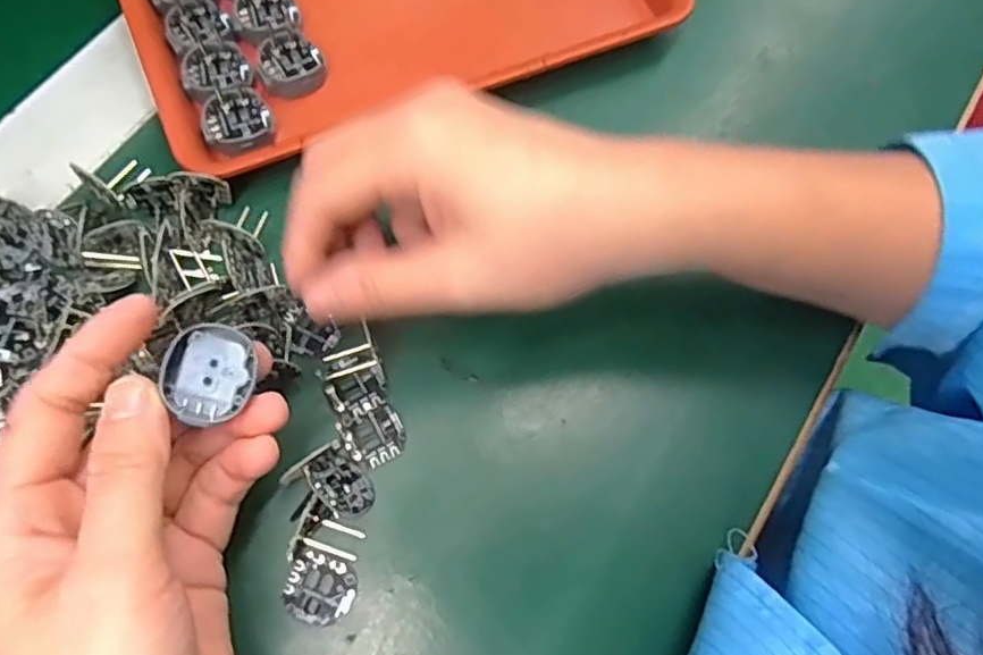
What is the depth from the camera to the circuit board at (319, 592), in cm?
24.5
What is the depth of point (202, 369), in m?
0.202
